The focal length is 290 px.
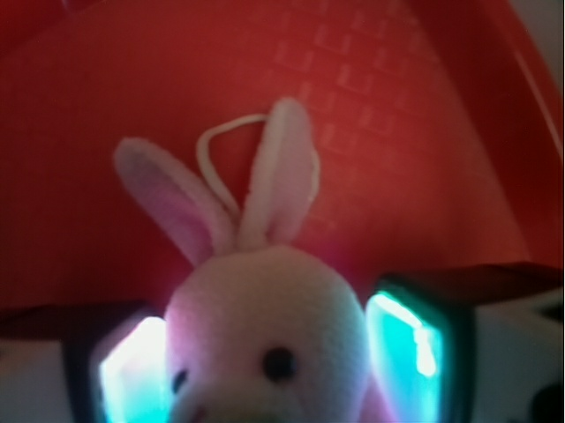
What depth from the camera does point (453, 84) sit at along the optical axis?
0.073 meters

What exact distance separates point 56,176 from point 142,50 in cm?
3.7

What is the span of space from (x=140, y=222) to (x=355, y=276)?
5.3 centimetres

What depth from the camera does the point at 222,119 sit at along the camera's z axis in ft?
0.228

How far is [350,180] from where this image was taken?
0.229ft

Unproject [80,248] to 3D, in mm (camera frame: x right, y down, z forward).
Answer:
(-45, 8, 68)

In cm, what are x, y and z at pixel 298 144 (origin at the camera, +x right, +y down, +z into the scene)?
(0.7, -1.7, 6.8)

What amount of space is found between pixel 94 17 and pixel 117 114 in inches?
1.05

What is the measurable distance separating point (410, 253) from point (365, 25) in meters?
0.059

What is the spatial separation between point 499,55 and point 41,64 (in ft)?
0.373

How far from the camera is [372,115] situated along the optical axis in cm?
7.0

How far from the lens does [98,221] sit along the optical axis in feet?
0.223

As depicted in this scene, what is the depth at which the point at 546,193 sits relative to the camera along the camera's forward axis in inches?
2.70

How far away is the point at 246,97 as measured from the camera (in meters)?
0.069

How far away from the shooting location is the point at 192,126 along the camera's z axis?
0.226 ft

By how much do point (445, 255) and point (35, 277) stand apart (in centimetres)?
10.3

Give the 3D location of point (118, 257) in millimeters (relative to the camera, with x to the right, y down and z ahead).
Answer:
(-36, 10, 68)

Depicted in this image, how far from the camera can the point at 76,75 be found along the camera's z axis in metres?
0.067
